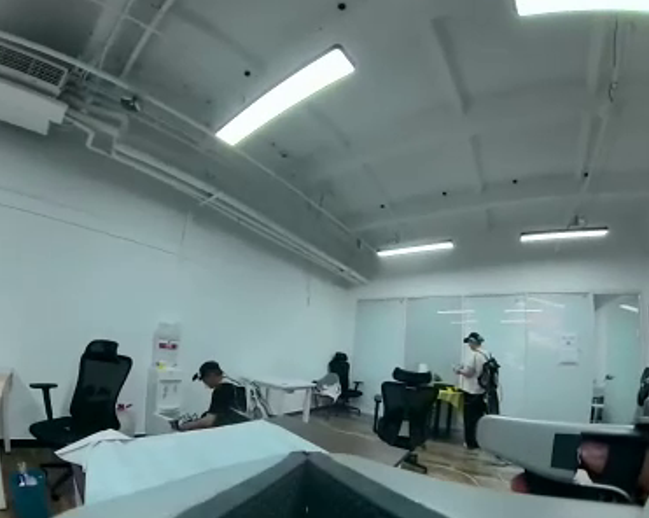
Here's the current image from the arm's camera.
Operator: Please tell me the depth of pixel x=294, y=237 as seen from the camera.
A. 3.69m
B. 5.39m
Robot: A
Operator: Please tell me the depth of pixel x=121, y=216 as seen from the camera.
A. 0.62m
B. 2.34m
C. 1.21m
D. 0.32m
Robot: B
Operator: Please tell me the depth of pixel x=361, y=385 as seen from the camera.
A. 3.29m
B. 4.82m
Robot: B
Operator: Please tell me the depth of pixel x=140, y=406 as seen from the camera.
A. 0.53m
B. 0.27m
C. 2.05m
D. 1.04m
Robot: C
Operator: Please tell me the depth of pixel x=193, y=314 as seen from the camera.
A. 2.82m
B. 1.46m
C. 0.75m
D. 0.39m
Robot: A
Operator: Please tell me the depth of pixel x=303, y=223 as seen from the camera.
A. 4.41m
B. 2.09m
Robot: A
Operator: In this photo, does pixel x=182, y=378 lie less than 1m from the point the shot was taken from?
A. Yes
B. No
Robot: B
